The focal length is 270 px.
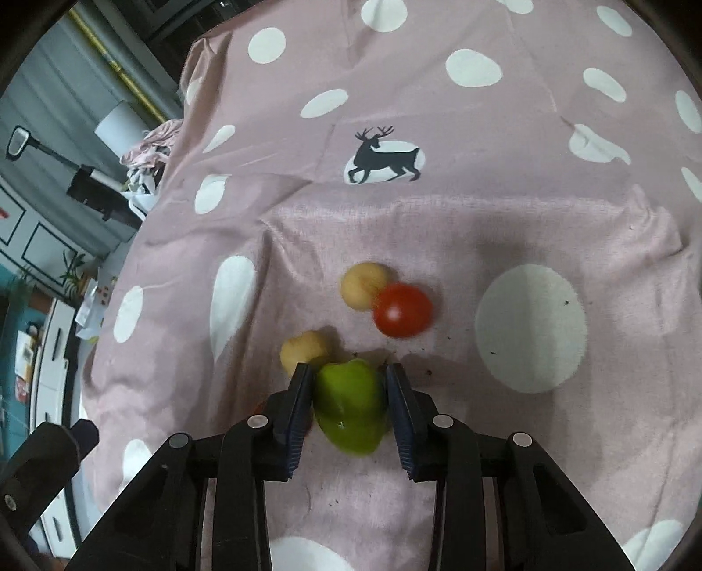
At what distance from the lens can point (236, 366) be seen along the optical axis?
13.2 centimetres

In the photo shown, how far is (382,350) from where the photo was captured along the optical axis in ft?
0.452

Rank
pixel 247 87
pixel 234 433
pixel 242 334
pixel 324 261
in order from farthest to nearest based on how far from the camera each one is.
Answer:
pixel 247 87 > pixel 324 261 > pixel 242 334 > pixel 234 433

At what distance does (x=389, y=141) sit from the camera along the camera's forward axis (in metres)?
0.208

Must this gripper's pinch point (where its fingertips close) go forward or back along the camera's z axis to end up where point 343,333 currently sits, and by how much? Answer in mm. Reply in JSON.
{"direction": "forward", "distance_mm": 19}

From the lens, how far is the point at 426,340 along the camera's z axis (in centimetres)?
13.3

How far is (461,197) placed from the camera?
0.409 ft

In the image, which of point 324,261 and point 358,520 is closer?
point 358,520

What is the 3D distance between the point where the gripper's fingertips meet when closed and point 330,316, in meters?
0.040

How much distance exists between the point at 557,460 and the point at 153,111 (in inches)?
48.78

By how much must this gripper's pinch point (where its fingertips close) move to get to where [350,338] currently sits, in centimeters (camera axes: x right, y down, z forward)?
(-0.1, -1.7, 1.7)

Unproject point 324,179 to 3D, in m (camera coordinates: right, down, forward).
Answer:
(-0.022, -0.102, 0.211)

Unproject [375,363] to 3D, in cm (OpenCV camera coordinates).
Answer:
(1.3, 3.2, 13.6)

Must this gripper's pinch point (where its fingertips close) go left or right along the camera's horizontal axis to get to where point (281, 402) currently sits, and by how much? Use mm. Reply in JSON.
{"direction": "left", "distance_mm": 25}

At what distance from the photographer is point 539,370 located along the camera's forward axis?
105 millimetres

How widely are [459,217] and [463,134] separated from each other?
0.391ft

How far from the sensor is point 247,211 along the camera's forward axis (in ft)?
0.693

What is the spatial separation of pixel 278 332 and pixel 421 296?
8.2 cm

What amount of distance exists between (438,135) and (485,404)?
20.8 cm

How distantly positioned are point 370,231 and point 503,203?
0.244ft

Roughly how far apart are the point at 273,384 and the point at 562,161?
0.252 meters

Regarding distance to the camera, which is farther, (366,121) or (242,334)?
(366,121)

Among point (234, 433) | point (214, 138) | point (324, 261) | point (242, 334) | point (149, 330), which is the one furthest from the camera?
point (214, 138)

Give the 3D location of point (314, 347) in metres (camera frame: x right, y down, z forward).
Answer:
(-0.017, 0.023, 0.132)

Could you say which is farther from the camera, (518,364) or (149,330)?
(149,330)

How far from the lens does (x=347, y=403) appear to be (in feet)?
0.338

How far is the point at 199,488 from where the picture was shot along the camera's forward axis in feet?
0.187
